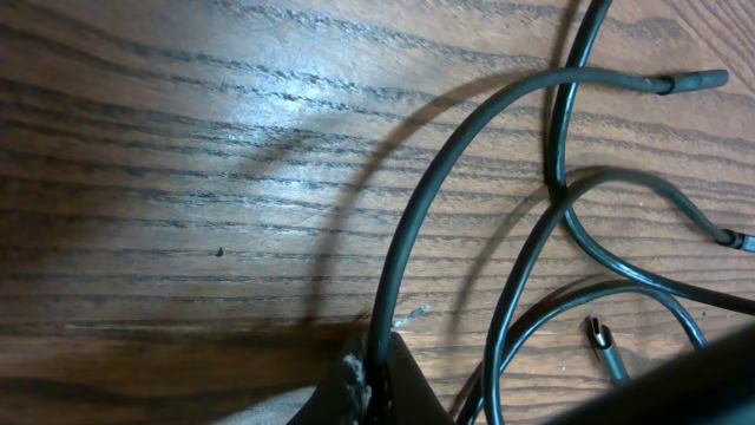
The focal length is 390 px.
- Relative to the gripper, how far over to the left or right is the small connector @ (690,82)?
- right by 11.8 cm
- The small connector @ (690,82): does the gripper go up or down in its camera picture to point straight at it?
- up
